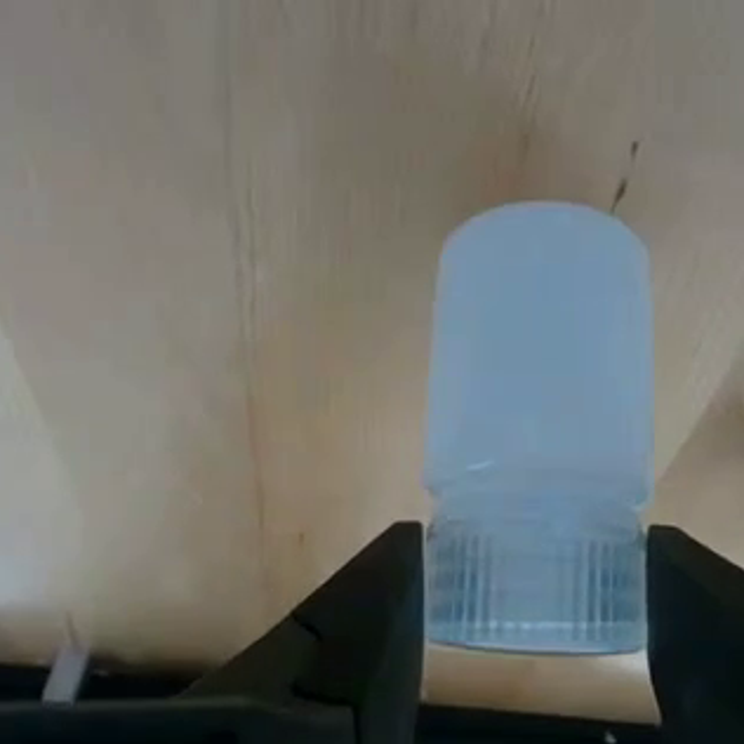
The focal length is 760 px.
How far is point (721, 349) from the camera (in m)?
0.146
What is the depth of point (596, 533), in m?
0.100
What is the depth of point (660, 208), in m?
0.121
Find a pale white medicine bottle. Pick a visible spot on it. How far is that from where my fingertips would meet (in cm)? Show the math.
Where the fingertips would meet: at (543, 564), depth ≈ 11.0 cm
Pale white medicine bottle: at (535, 354), depth ≈ 10.4 cm
Forward = object depth − fingertip depth = 10.4 − 11.0 = -0.6 cm
Right of the fingertips ≈ -0.2 cm
Down from the fingertips ≈ -3.0 cm
Distance = √(forward² + right² + down²) = √((-0.6)² + (-0.2)² + (-3.0)²) = 3.1 cm
